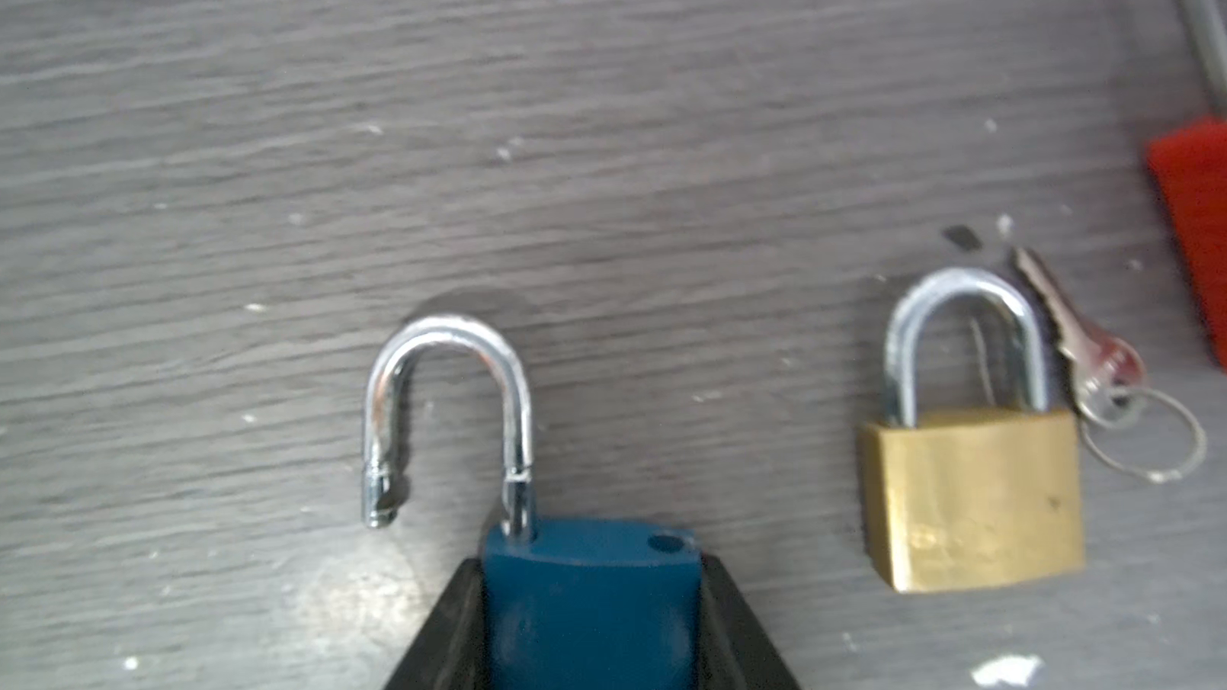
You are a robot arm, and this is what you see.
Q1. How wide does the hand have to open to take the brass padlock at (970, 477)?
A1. roughly 37 mm

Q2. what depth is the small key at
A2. Looks like 97 mm.

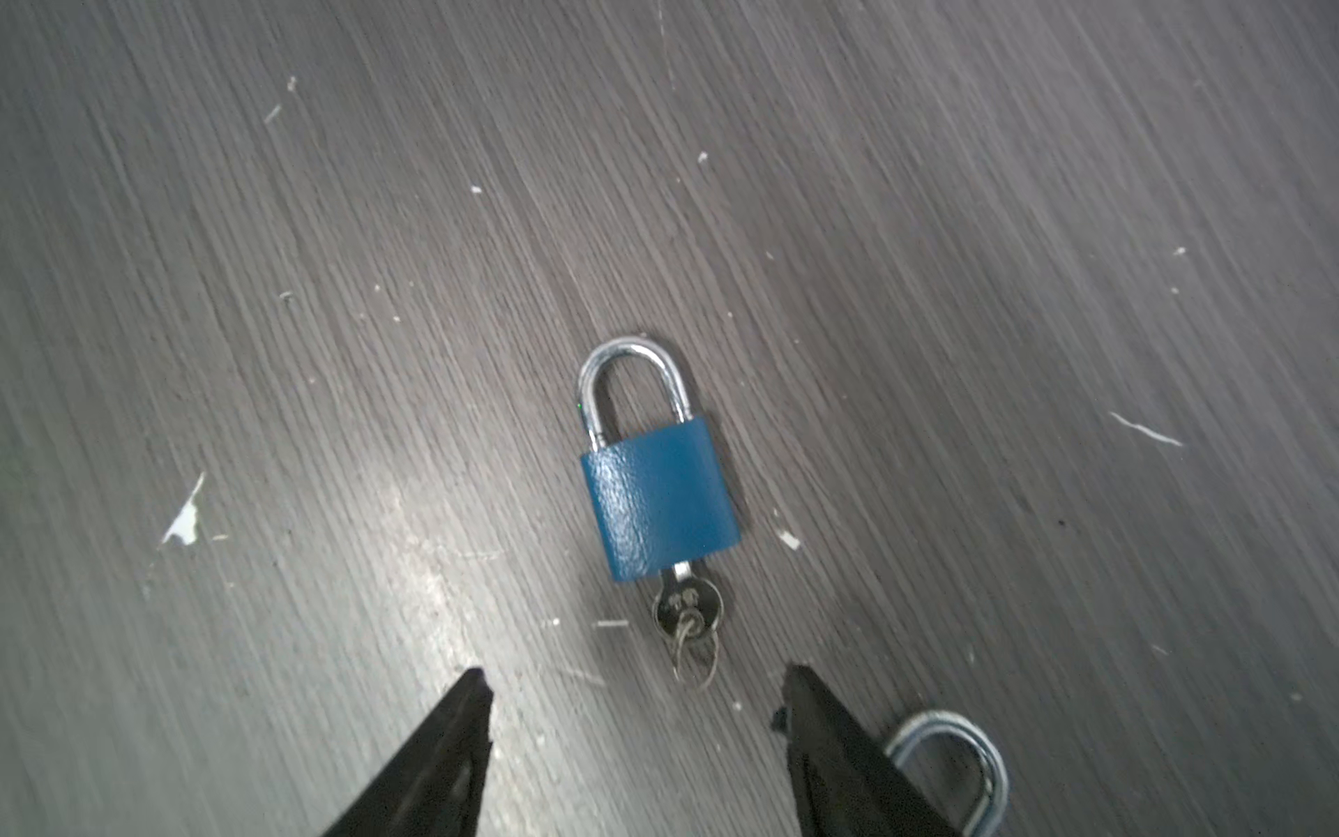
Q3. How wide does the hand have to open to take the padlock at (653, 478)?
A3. roughly 36 mm

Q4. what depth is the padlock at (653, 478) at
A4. Looks like 128 mm.

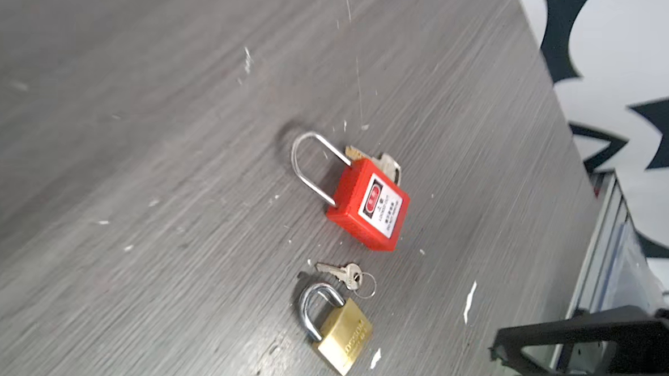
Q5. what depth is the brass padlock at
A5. Looks like 226 mm.

